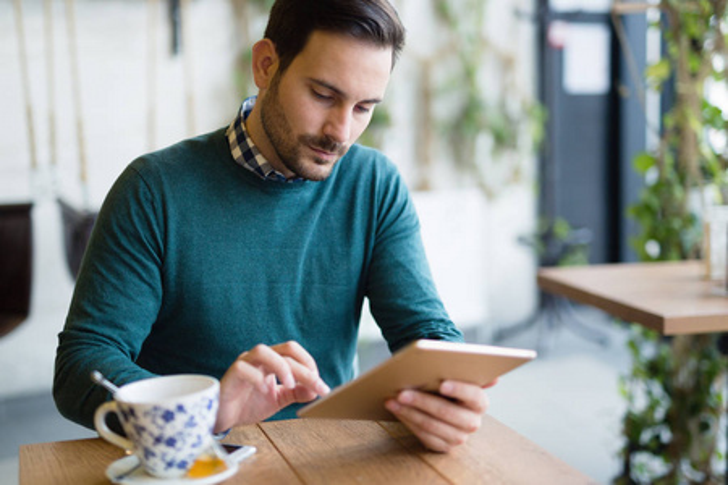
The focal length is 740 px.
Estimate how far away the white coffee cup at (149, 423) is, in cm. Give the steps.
Edges: (94, 423), (215, 423)
Physical size ≈ 12.2 cm
Apparent size = 215 - 94 = 121 px
Distance = focal length · physical size / apparent size = 740 · 12.2 / 121 = 74.6 cm
